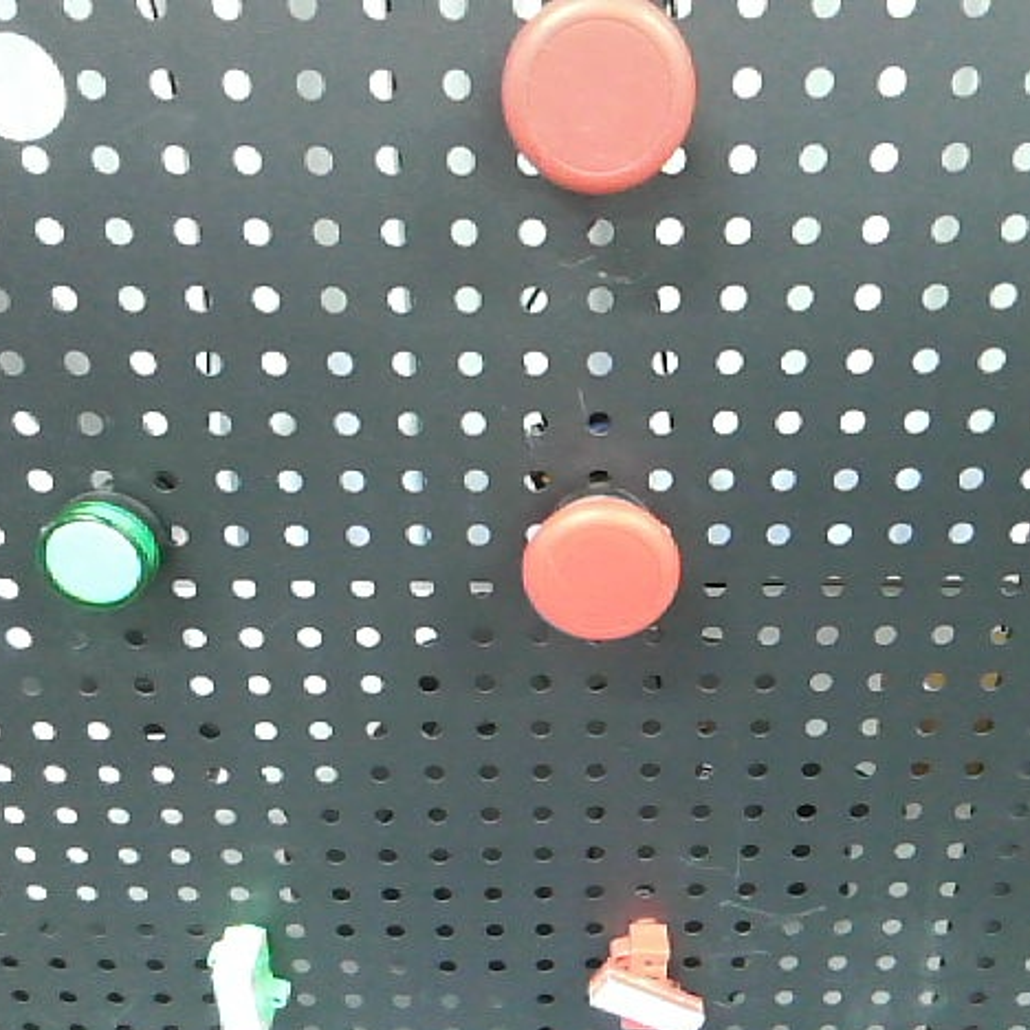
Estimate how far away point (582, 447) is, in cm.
27.4
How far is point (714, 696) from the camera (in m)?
0.306
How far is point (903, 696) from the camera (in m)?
0.308
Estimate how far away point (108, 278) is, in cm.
25.6
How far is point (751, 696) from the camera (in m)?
0.306
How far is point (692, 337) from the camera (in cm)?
26.0
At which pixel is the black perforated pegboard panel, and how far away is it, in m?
(296, 285), 0.255 m
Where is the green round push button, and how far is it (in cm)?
(97, 553), 27.3 cm
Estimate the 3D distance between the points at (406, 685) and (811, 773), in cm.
12.2
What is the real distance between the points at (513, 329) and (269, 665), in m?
0.119
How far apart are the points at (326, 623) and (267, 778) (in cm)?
5.8
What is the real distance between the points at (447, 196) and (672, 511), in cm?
9.6
